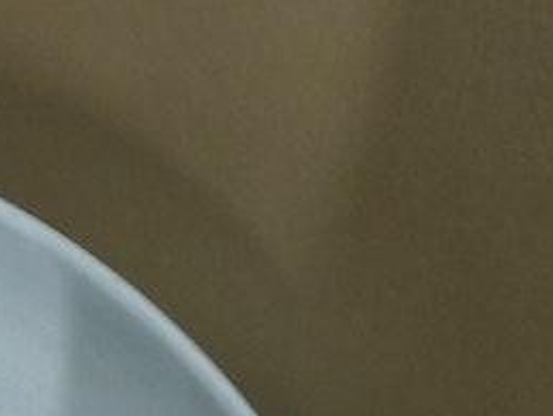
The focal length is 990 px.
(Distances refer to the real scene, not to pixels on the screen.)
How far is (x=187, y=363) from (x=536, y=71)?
7.3 centimetres

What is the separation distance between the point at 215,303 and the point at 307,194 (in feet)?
0.081

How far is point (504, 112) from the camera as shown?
16.2 centimetres

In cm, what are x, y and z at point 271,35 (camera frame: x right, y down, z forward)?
(-0.1, -2.9, 16.8)

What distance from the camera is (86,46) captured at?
174mm

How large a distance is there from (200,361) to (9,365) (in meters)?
0.040

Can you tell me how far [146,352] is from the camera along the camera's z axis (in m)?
0.151

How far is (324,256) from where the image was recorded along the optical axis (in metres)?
0.168

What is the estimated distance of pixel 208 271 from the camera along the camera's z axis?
17.1cm

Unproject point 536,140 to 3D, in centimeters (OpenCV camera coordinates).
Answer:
(4.2, -1.1, 16.1)

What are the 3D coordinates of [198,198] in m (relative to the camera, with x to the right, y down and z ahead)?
(-0.013, -0.002, 0.171)

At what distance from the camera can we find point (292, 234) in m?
0.169

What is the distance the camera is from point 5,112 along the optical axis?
0.581 feet

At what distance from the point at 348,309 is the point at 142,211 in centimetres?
4.0

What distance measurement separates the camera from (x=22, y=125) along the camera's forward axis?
0.580 feet

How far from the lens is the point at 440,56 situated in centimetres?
16.4

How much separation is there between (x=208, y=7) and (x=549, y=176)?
63 mm
